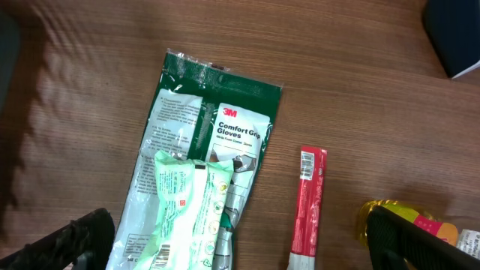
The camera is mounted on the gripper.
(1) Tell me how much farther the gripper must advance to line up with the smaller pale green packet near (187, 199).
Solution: approx. 11.3 centimetres
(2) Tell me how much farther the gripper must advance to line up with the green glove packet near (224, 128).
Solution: approx. 17.6 centimetres
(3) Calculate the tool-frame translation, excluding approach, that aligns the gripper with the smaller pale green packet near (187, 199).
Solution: left by 5.1 centimetres and down by 8.6 centimetres
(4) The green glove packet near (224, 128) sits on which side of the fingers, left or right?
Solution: left
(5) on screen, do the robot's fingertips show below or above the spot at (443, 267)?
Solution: above
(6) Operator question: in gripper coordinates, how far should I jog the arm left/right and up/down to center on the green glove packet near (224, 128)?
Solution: left by 1.8 centimetres and down by 4.0 centimetres
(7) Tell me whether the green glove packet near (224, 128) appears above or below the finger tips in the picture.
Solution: above
